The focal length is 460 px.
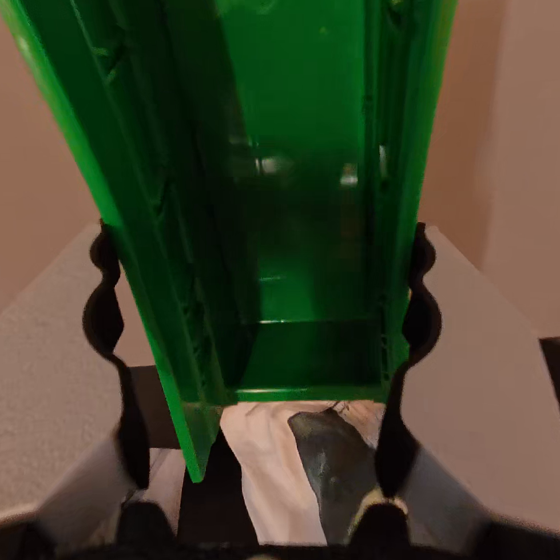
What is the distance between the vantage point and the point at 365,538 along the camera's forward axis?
0.059 m

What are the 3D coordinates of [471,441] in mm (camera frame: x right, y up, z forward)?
(29, -24, 72)

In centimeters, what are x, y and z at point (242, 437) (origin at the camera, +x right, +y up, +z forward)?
(-5.5, -22.3, 66.1)

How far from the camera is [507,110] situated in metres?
0.326

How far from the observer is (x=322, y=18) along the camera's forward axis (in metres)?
0.167

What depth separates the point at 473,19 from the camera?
0.949 feet

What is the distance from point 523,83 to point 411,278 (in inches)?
10.23

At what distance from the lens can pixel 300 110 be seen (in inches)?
7.43

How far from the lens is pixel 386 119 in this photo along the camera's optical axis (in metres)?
0.148

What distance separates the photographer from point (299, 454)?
0.607 m

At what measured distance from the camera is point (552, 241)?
1.307ft

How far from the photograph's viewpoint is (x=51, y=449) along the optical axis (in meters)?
0.068

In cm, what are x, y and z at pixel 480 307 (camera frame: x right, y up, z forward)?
(4.2, -0.6, 9.8)
